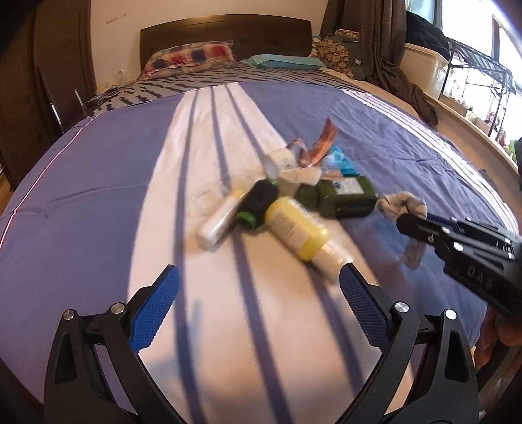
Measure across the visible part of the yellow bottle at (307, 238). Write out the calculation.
True size ≈ 3.3 cm
Endpoints: (295, 253), (323, 222)
Size in the image = √((323 − 295)² + (253 − 222)²) = 42 px
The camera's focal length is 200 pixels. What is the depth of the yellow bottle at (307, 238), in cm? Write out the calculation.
Distance = focal length × true size ÷ size in the image = 200 × 3.3 ÷ 42 = 15.7 cm
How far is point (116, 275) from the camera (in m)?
0.139
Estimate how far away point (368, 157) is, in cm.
28.1
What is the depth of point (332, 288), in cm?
13.9
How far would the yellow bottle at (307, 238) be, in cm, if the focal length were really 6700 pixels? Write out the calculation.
Distance = focal length × true size ÷ size in the image = 6700 × 3.3 ÷ 42 = 526.4 cm
